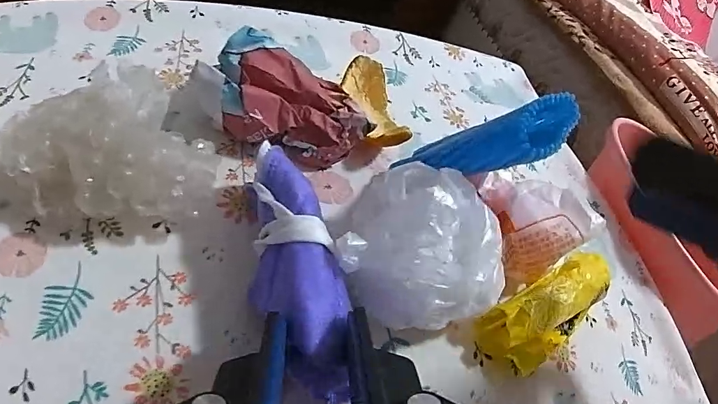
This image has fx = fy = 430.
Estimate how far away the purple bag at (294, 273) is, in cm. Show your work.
Physical size ≈ 3.0 cm
Edges: (255, 273), (344, 274)
Apparent size = sqrt((344 - 255)^2 + (274 - 273)^2) = 89 px
Distance = focal length * physical size / apparent size = 430 * 3.0 / 89 = 14.5 cm
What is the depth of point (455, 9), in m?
1.229
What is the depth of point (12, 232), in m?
0.140
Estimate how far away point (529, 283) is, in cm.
18.2
